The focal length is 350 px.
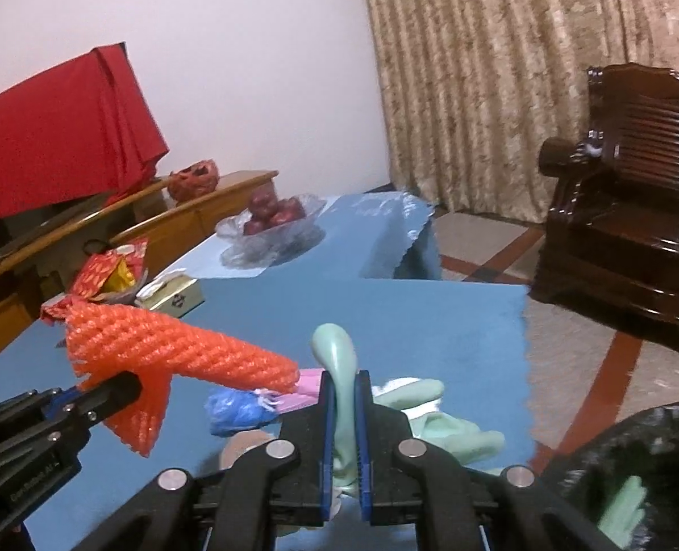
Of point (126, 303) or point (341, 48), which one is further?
point (341, 48)

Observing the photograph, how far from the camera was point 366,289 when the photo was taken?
555 mm

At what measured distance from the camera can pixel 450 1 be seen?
162.2cm

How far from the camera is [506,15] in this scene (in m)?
1.435

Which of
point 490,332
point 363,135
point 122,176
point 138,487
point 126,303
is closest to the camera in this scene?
point 138,487

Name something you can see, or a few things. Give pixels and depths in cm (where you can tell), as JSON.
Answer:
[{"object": "orange net", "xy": [179, 353]}, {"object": "pale green rubber glove", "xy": [338, 359], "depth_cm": 11.8}]

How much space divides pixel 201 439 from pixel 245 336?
198mm

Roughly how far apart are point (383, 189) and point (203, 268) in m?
2.070

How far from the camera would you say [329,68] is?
6.787 feet

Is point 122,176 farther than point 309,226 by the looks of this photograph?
Yes

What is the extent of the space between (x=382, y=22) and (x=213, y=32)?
127.1cm

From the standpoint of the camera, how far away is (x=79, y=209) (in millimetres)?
1179

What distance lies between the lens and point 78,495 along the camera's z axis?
0.877ft

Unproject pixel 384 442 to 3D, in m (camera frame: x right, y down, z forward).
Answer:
(0.012, 0.043, 0.082)

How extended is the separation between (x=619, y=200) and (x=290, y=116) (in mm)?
1877

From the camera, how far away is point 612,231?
0.900 metres

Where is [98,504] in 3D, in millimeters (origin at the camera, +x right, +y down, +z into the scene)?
(-276, 256, 260)

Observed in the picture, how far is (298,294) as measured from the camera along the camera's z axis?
23.56 inches
